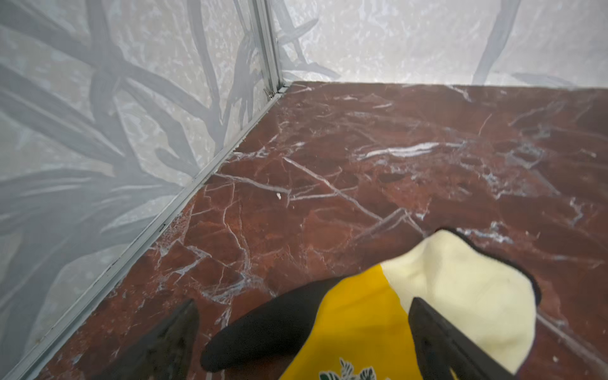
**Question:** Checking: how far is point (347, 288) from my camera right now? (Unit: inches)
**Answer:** 5.3in

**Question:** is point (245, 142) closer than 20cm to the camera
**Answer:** no

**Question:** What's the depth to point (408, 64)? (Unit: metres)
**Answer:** 0.391m

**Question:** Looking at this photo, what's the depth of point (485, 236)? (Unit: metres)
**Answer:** 0.174m

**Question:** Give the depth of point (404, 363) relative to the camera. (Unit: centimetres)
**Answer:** 10.6cm

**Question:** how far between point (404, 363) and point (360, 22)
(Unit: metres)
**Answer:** 0.450m

